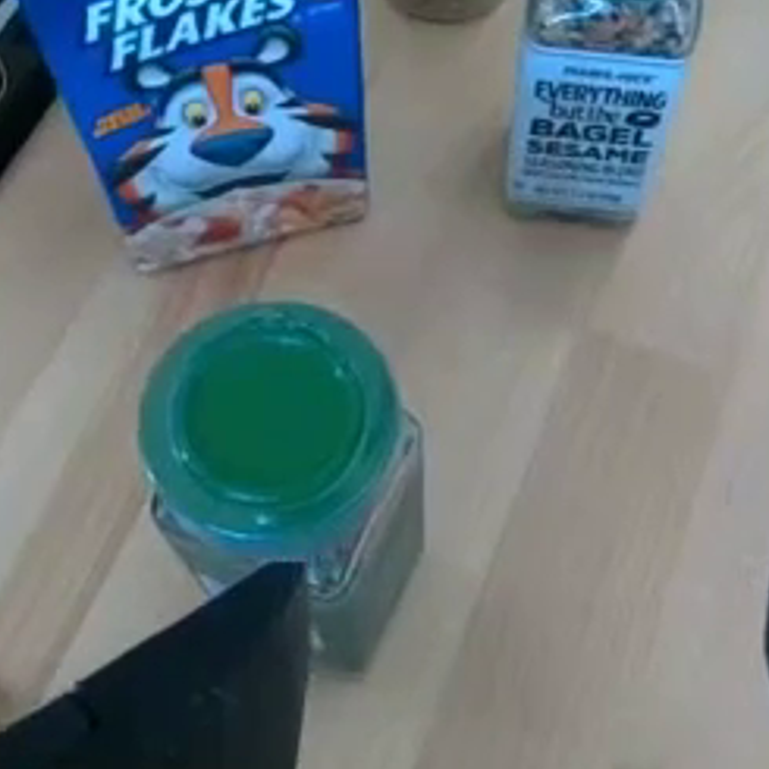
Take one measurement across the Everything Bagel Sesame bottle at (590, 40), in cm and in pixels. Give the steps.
Physical span ≈ 4.1 cm
Endpoints: (526, 33), (691, 52)
Span in the image = √((691 − 526)² + (52 − 33)²) = 166 px
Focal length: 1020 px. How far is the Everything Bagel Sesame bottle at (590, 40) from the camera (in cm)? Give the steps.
Depth = focal length × physical span ÷ span in the image = 1020 × 4.1 ÷ 166 = 25.2 cm
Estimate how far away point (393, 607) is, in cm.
26.4
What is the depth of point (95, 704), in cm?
7.2
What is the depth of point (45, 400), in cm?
28.9
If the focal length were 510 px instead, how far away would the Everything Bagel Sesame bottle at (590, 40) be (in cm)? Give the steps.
Depth = focal length × physical span ÷ span in the image = 510 × 4.1 ÷ 166 = 12.6 cm
